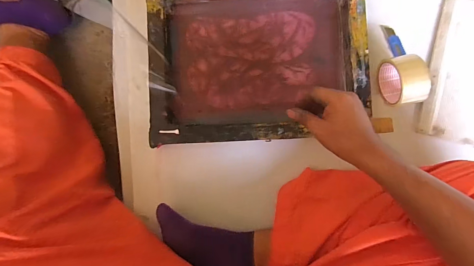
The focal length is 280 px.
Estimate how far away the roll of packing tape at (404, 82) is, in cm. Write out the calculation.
Edges: (377, 79), (430, 79)
True span ≈ 9.9 cm
Span in pixels = 430 - 377 = 53 px
Distance from the camera = focal length · true span / span in pixels = 280 · 9.9 / 53 = 52.3 cm
